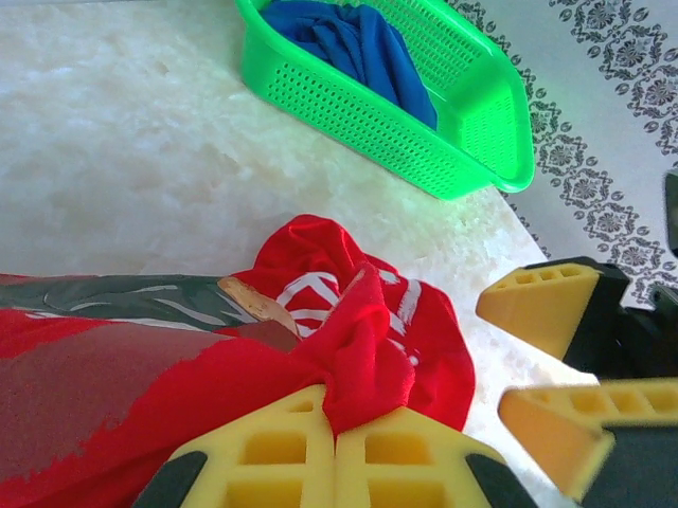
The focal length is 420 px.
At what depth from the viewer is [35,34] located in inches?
13.68

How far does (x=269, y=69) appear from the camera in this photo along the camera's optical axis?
1.297ft

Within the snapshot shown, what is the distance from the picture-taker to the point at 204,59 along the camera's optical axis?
1.409 ft

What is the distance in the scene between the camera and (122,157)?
34.4 cm

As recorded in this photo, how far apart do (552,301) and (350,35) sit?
0.36 meters

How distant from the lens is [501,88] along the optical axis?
1.877 ft

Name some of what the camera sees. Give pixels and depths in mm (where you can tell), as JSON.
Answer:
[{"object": "basket", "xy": [466, 126], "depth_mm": 604}, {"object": "t-shirt", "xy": [361, 349]}, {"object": "garment", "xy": [361, 43], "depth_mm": 444}]

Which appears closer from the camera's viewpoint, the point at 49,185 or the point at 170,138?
the point at 49,185

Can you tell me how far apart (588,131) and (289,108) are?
1.364 feet

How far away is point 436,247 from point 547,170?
0.26 meters

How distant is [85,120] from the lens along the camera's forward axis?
0.34 metres

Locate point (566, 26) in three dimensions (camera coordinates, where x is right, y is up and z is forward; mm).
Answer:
(302, 298, 532)

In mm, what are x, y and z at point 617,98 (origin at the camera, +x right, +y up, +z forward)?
(366, 203, 528)

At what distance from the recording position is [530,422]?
0.15 m

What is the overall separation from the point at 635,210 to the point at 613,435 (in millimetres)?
558

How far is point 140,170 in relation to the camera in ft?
1.14

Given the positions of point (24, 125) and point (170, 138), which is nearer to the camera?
point (24, 125)

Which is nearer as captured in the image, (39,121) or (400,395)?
(400,395)
